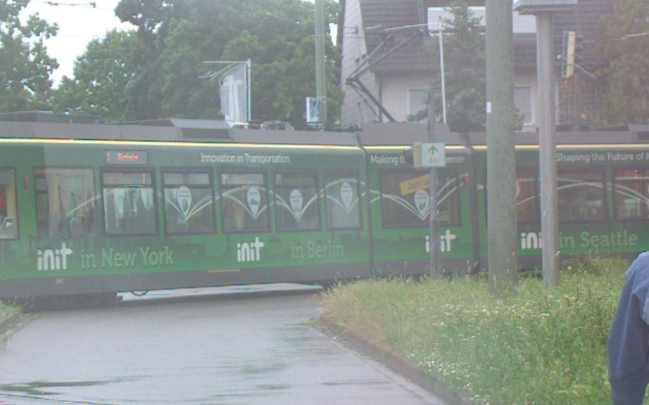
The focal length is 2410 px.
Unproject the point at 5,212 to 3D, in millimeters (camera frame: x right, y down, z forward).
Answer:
(-5530, 173, 41790)

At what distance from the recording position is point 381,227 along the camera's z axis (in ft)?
164

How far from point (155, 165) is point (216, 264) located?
2514 mm

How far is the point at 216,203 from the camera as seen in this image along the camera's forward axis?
45376 mm

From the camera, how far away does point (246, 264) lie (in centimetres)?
4600

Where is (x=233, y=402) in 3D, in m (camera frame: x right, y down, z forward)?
(-0.74, 1.60, 19.41)

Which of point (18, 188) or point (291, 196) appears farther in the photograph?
point (291, 196)

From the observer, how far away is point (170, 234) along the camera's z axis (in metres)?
44.2

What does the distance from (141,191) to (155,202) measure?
1.72 ft

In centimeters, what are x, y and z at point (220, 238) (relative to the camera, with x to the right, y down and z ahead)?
(-196, 67, 4545)

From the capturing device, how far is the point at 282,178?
4728 centimetres

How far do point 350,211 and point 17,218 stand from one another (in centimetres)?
962

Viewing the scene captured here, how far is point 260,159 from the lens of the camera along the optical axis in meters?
46.6

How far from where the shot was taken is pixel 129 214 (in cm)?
4325

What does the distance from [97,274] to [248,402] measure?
76.6ft

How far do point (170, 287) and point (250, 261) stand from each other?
2.35m

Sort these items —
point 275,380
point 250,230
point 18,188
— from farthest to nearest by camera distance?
point 250,230
point 18,188
point 275,380

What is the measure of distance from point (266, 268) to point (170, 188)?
3373 mm

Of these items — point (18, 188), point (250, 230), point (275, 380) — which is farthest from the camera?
point (250, 230)

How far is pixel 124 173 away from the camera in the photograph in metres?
43.2

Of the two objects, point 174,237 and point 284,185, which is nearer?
point 174,237

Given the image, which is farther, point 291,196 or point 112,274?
point 291,196

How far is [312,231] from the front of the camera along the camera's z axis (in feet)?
157
